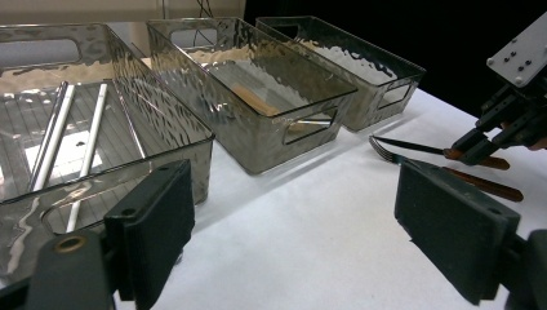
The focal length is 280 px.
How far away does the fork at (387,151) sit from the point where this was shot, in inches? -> 14.7 in.
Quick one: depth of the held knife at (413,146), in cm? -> 38.5 cm.
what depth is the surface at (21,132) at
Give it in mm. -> 284 mm.
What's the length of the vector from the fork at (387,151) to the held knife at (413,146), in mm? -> 44 mm.
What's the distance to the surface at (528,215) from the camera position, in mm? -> 339 mm.
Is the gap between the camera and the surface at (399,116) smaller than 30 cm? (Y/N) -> N.
